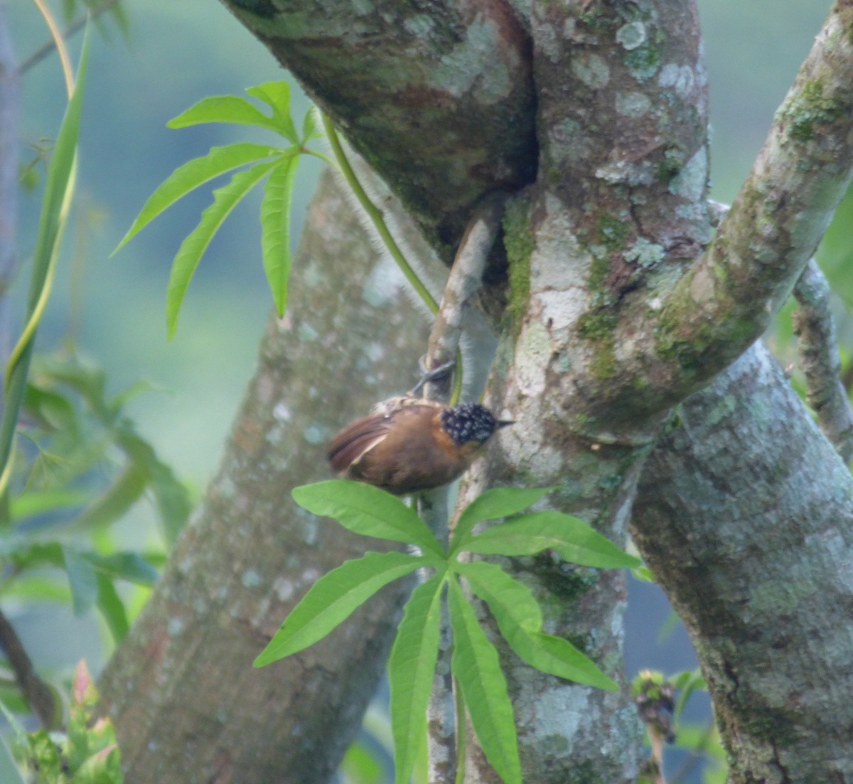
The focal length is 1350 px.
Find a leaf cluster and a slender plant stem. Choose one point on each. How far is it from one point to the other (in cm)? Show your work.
Leaf cluster: at (239, 186), depth ≈ 64.5 cm
Slender plant stem: at (376, 217), depth ≈ 65.3 cm
Offset across the image ≈ 6.7 cm
Depth offset = 65.3 - 64.5 = 0.8 cm
Straight-line distance = √(offset across the image² + depth offset²) = √(6.7² + 0.8²) = 6.7 cm
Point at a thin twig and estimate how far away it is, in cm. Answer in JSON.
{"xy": [462, 289], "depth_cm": 58.9}
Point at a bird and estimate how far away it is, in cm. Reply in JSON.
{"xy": [412, 444], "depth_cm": 56.4}
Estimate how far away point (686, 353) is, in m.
0.538
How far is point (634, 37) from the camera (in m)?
0.566
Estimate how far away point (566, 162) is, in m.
0.582
